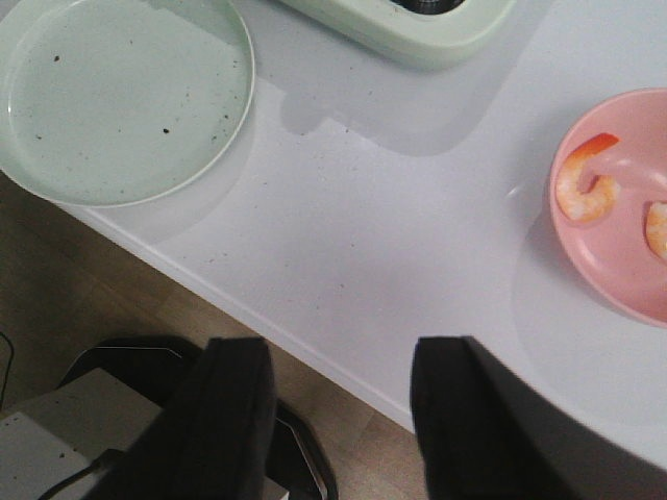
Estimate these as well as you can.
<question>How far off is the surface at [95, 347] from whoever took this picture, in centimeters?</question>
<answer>About 96.1 centimeters.</answer>
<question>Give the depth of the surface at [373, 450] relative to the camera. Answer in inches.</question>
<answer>The depth is 39.9 inches.</answer>
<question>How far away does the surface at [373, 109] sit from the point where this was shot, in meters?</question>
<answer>Somewhere near 0.355 meters.</answer>
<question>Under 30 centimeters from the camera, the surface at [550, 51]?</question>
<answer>no</answer>
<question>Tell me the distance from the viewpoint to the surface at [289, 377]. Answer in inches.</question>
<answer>41.3 inches, roughly.</answer>
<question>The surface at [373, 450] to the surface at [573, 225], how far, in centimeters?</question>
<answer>About 81.8 centimeters, straight-line.</answer>
